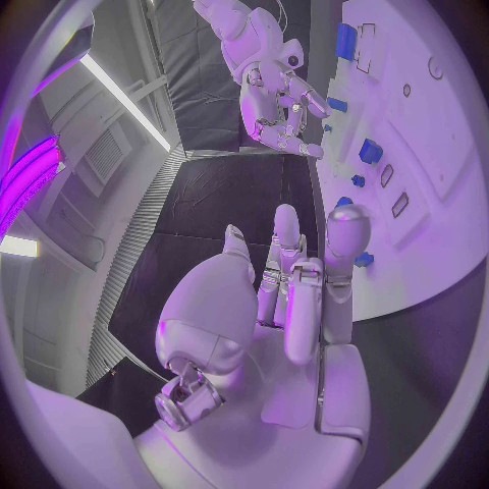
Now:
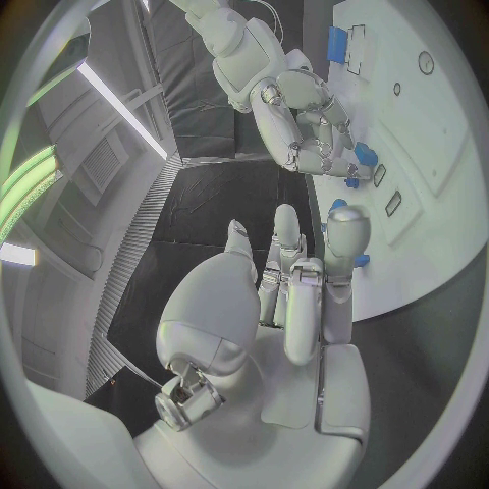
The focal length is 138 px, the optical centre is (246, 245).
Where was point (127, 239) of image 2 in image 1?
[130, 231]
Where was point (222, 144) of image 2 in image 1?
[226, 137]
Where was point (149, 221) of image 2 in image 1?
[151, 213]
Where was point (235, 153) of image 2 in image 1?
[240, 146]
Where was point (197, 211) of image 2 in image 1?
[200, 204]
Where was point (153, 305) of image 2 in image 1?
[154, 296]
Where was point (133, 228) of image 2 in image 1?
[136, 220]
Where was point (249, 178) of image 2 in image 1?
[252, 172]
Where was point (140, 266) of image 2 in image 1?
[142, 258]
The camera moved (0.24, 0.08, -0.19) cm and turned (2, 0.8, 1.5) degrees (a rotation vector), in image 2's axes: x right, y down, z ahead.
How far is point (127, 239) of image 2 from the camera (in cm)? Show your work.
Same point in image 1: (130, 231)
Lens distortion: too large to triangulate
Depth by eye: about 116.2 cm
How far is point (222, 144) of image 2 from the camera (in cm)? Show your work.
Same point in image 1: (226, 137)
Lens distortion: too large to triangulate
Depth by eye: about 115.3 cm
